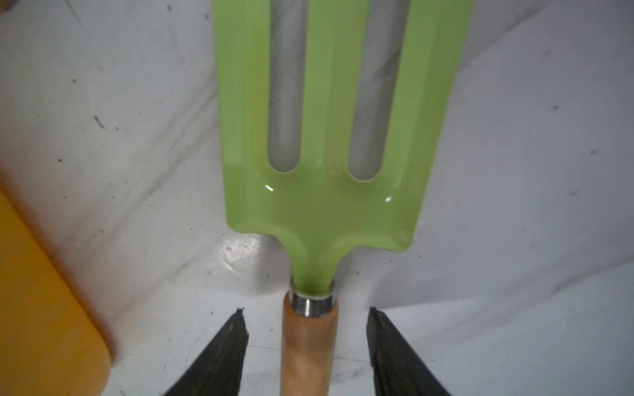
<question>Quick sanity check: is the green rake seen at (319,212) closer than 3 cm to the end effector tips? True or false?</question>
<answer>False.</answer>
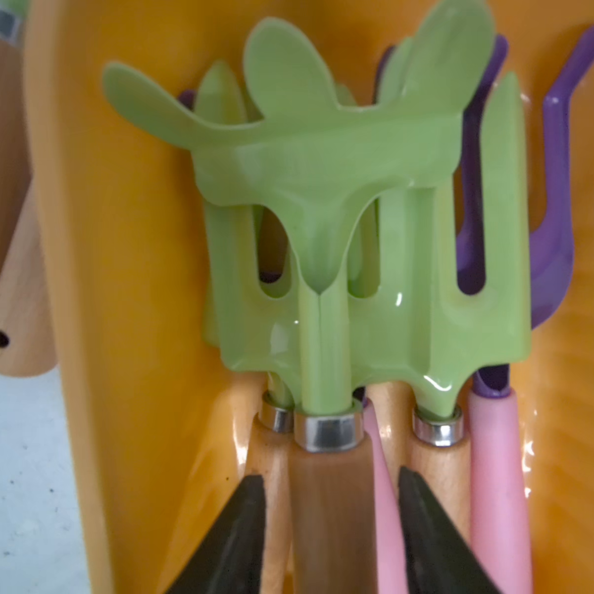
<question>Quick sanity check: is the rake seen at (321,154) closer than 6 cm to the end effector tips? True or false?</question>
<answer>False.</answer>
